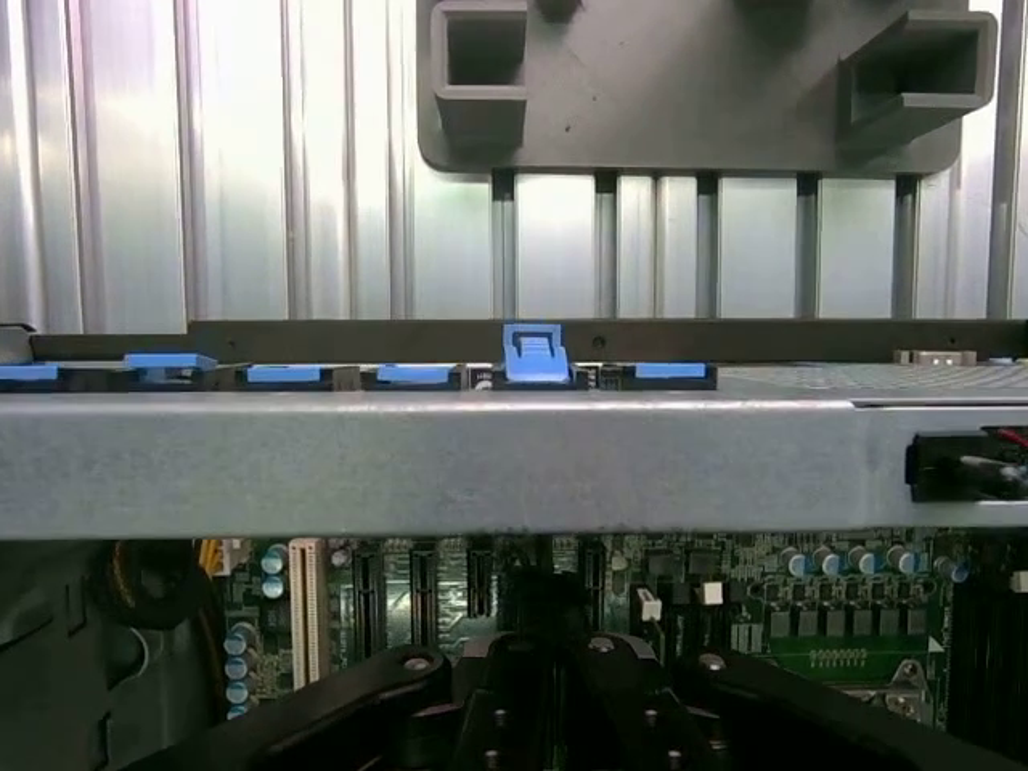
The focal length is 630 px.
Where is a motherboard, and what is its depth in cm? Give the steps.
Pixel: (847, 609)
Edges: (226, 617), (947, 629)
Size in the image = √((947 − 226)² + (629 − 617)²) = 721 px
Real size ≈ 27.1 cm
Depth = focal length × real size / size in the image = 630 × 27.1 / 721 = 23.7 cm
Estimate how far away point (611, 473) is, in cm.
7.9
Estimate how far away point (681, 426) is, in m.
0.079
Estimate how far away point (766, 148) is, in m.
0.239
